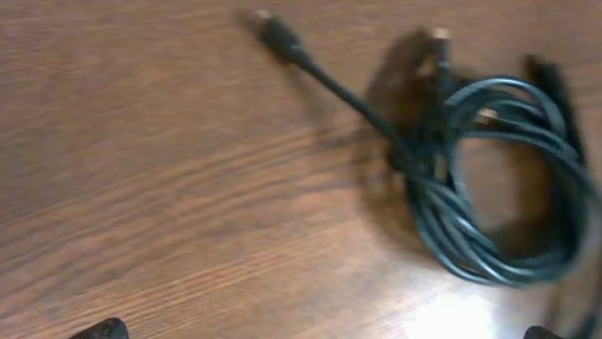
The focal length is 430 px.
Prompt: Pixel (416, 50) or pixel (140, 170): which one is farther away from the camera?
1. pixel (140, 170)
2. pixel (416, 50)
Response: 2. pixel (416, 50)

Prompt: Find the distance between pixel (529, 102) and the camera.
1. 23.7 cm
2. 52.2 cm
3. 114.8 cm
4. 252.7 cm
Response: 1. 23.7 cm

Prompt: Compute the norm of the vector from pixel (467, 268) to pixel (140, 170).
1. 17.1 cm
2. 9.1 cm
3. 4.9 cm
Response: 1. 17.1 cm

